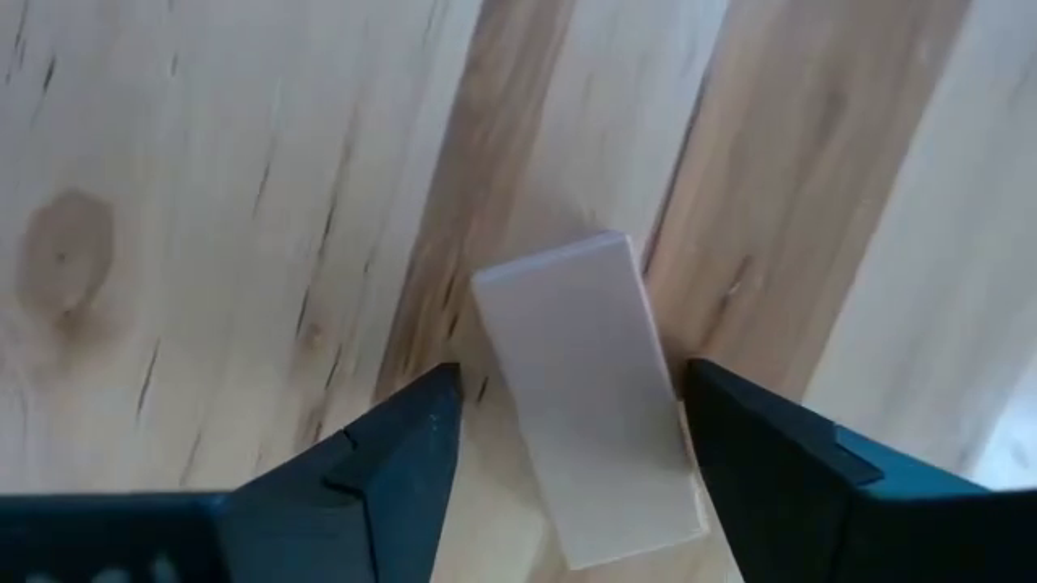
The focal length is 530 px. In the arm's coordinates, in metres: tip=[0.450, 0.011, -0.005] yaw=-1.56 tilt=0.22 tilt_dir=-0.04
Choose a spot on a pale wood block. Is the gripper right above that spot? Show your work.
Pale wood block: pixel (592, 405)
Going straight down, the gripper lands at: (580, 382)
Gap right in the picture: about 0.001 m
Gap up in the picture: about -0.002 m
Picture right, in the arm's axes = (cos(yaw), sin(yaw)) = (cos(-1.56), sin(-1.56)) = (0.011, -1.000)
Picture up, in the arm's axes = (-sin(yaw), cos(yaw)) = (1.000, 0.011)
Move = gap right * picture right + gap up * picture up = 0.001 * (0.011, -1.000) + (-0.002) * (1.000, 0.011) = (-0.002, -0.001) m
Goal = tip + move = (0.450, 0.011) + (-0.002, -0.001) = (0.448, 0.010) m
Distance to move = sqrt((-0.002)^2 + (-0.001)^2) = 0.002 m
Lined up (within 0.02 m)? 0.002 < 0.02, so yes
